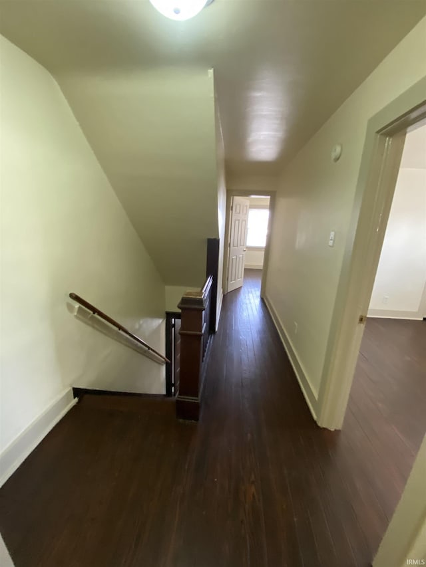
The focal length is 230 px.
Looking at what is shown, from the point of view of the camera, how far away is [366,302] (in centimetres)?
145

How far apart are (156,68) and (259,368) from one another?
8.26 ft

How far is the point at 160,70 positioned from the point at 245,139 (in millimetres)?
1224

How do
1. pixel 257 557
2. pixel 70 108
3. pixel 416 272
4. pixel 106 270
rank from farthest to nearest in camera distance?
1. pixel 416 272
2. pixel 106 270
3. pixel 70 108
4. pixel 257 557

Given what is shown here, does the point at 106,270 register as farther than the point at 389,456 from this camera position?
Yes

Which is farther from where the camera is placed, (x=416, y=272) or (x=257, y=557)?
(x=416, y=272)

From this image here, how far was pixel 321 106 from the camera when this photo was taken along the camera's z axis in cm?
165

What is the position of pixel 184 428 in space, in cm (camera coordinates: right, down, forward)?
(-20, 102, 164)

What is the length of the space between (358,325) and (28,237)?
6.69 feet

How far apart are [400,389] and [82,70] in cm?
352

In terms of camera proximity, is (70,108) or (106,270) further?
(106,270)

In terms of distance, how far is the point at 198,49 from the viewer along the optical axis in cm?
115

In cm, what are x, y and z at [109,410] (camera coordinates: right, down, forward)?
(-78, 95, 174)

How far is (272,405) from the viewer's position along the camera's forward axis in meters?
1.94

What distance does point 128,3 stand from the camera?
933 millimetres

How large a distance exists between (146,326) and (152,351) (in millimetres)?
372

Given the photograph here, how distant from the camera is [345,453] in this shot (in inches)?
61.1

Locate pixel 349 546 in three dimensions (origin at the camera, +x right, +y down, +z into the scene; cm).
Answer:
(64, 124, 109)

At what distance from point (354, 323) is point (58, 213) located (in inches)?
80.0

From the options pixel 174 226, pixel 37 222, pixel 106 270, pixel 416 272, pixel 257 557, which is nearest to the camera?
pixel 257 557

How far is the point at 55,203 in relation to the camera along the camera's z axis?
148 cm

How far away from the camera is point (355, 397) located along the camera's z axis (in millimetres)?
2086

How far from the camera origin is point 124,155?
1.87 meters
